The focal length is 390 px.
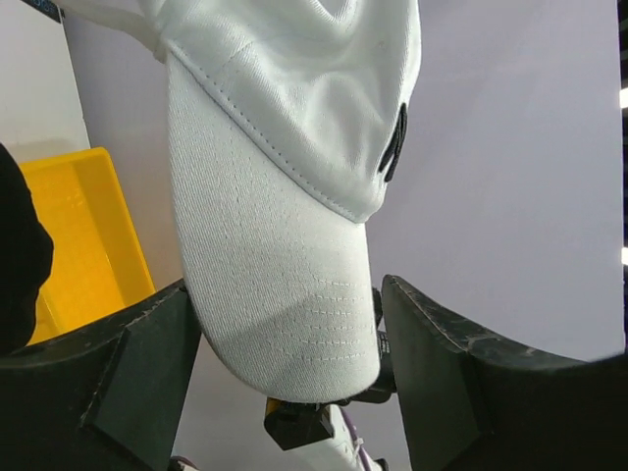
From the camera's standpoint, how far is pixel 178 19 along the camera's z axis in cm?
11.7

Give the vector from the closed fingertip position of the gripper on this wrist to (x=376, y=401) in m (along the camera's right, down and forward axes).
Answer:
(0.076, 0.148, 0.240)

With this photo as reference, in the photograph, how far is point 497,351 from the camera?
0.074 metres

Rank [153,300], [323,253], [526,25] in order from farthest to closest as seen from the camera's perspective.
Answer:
[526,25] > [323,253] > [153,300]

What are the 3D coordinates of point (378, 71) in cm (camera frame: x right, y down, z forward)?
(2.7, -6.4, 14.6)

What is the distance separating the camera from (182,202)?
0.122 meters

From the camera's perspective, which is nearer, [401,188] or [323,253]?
[323,253]

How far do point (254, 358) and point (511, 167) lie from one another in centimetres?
69.3

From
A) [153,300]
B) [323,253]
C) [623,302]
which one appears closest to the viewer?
[153,300]

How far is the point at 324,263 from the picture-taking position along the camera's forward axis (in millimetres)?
141

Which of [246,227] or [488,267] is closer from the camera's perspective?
[246,227]

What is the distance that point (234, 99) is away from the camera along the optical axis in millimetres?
125

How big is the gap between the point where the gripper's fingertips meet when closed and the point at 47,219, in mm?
551

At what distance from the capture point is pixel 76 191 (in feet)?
2.055

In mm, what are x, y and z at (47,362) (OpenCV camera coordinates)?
(-44, 21, 65)

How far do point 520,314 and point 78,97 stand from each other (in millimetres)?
899

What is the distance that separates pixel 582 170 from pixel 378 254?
1.280 feet

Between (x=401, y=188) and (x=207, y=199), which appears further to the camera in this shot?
(x=401, y=188)

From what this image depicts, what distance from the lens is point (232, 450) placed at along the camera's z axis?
2.734 feet

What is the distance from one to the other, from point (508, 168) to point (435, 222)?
0.524ft

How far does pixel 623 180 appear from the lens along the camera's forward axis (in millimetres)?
677

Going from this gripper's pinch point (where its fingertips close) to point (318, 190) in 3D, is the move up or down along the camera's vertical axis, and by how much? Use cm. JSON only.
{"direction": "up", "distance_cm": 3.4}

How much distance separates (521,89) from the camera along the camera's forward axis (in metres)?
0.665

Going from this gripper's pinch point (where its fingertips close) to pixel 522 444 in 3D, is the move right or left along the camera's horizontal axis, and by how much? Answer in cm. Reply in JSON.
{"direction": "right", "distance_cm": 3.8}

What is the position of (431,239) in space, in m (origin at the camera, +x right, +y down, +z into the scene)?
(0.230, 0.001, 0.711)

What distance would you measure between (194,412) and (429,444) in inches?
33.26

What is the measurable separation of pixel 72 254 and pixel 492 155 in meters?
0.725
